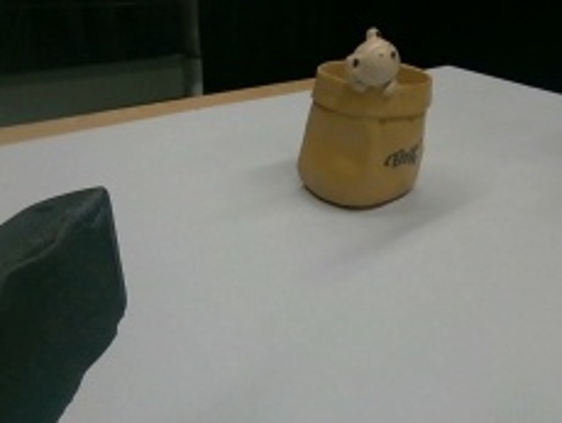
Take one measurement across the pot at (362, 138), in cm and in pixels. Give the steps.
Physical size ≈ 7.6 cm
Edge pixels: (305, 126), (424, 143)
Size in pixels = √((424 − 305)² + (143 − 126)²) = 120 px
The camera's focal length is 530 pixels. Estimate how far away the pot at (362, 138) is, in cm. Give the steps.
Depth = focal length × physical size / size in pixels = 530 × 7.6 / 120 = 33.6 cm
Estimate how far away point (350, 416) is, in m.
0.19
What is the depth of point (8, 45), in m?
1.61
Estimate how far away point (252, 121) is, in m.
0.48
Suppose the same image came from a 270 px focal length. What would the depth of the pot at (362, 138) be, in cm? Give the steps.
Depth = focal length × physical size / size in pixels = 270 × 7.6 / 120 = 17.1 cm
